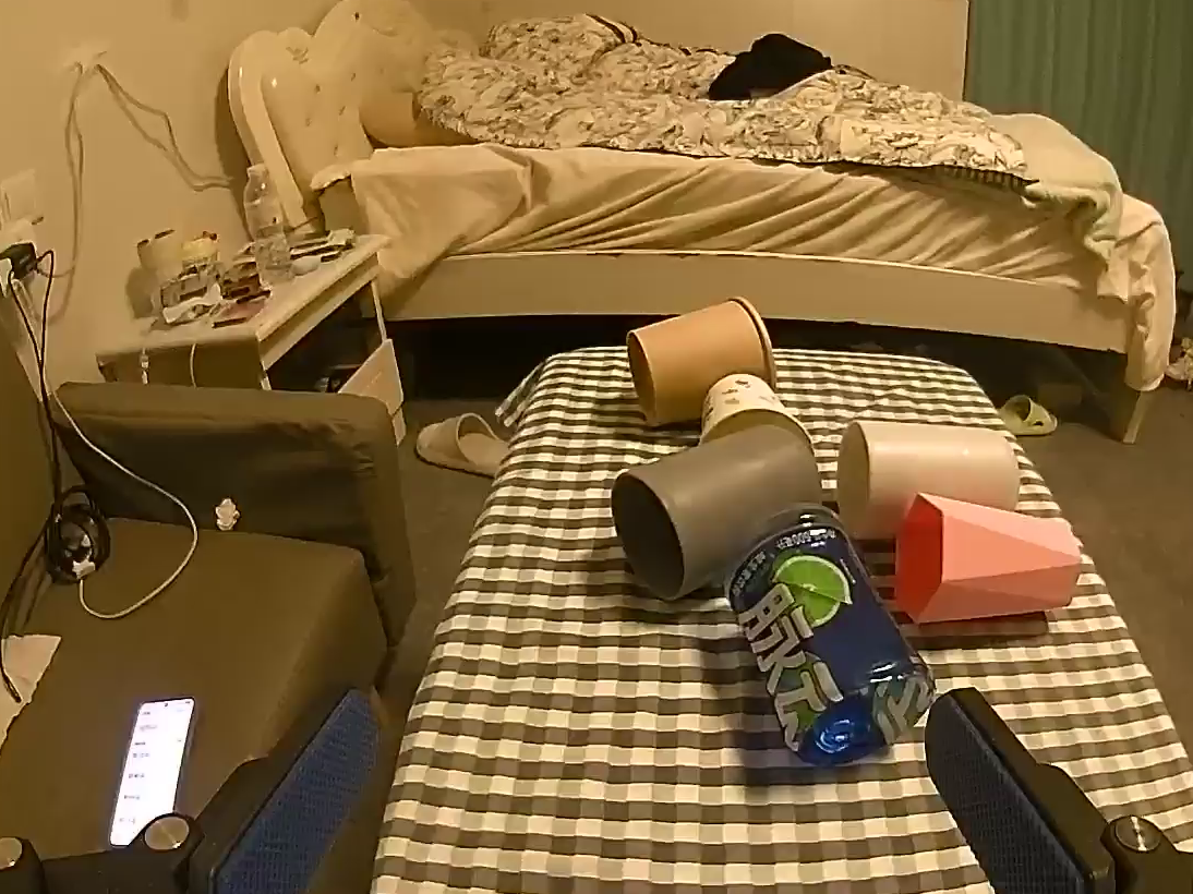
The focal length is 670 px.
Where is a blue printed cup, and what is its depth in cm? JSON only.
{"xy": [828, 639], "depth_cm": 25.8}
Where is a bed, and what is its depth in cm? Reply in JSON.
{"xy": [730, 192], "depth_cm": 119.7}
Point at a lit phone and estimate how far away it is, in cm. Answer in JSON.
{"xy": [152, 770], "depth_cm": 44.2}
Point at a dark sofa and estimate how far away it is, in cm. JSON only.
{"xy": [130, 584], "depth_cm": 62.8}
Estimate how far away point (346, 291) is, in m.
1.110
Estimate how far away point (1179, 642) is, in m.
0.909
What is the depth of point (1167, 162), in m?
2.169
